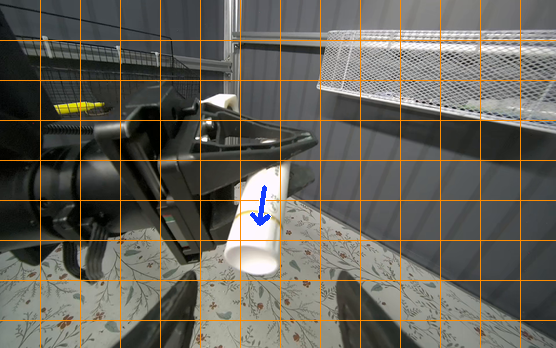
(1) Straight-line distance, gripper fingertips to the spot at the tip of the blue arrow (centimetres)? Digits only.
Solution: 3.0
